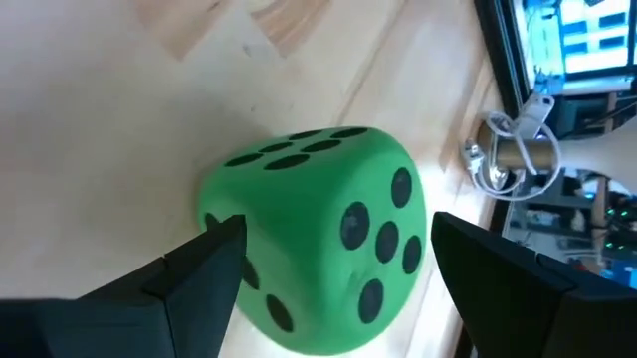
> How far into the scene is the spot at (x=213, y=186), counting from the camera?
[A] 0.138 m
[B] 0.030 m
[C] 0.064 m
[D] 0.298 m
[A]
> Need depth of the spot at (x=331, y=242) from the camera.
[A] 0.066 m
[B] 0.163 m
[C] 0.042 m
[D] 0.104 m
[D]
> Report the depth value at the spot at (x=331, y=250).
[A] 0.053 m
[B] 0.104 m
[B]
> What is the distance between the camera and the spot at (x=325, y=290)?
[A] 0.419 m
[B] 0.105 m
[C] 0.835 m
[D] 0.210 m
[B]
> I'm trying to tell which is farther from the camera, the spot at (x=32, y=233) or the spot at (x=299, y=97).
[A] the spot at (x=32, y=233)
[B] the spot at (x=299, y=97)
[B]
